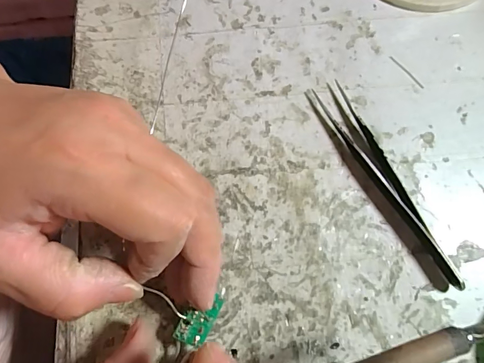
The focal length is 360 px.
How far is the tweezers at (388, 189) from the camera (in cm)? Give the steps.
Edges: (327, 87), (463, 290)
Actual size across the line of sight ≈ 12.6 cm
Size in pixels = √((463 − 327)² + (290 − 87)²) = 244 px
Depth = focal length × actual size ÷ size in pixels = 360 × 12.6 ÷ 244 = 18.6 cm
